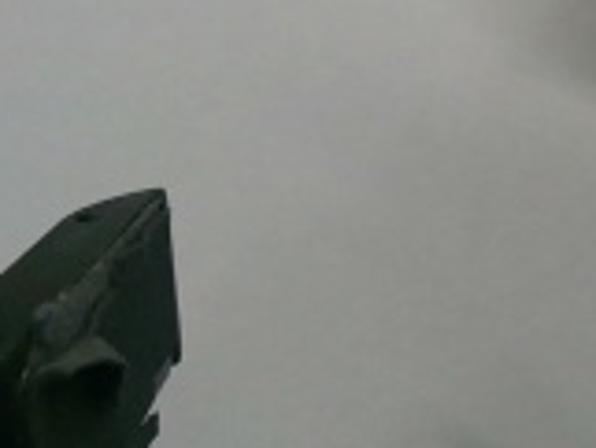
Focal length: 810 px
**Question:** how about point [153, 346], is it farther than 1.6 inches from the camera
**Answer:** yes

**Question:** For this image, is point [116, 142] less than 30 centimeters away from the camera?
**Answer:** yes

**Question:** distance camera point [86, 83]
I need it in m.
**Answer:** roughly 0.216 meters

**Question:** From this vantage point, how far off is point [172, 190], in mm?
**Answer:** roughly 191 millimeters

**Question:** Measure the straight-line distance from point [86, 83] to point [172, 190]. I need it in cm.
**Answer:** roughly 4.6 centimeters

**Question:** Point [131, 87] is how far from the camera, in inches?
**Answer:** roughly 8.4 inches

